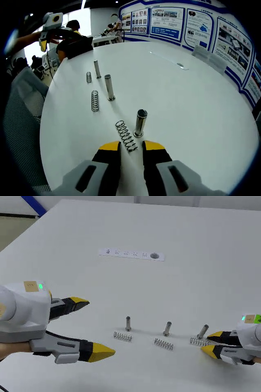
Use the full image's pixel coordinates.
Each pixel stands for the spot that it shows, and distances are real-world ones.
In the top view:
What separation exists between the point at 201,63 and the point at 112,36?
206.8 centimetres

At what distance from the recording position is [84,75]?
0.865 ft

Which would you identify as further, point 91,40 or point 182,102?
point 91,40

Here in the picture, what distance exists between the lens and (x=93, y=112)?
0.159 m

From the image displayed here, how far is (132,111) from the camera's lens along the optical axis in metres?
0.165

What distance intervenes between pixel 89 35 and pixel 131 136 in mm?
4934

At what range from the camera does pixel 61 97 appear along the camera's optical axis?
7.31 inches

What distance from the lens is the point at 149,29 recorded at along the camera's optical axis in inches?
81.75

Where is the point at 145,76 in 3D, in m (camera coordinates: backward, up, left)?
(-0.256, 0.077, -0.043)

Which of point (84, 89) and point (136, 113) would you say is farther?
point (84, 89)

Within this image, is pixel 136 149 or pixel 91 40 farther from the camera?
pixel 91 40

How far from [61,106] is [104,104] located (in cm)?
12.3

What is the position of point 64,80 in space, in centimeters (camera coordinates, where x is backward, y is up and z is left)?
(-25.0, 7.9, 26.1)

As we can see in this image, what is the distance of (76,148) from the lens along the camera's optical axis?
0.106 metres

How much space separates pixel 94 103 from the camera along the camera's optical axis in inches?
6.89

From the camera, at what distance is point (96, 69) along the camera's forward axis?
0.225 meters

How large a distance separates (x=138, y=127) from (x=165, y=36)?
2664 mm
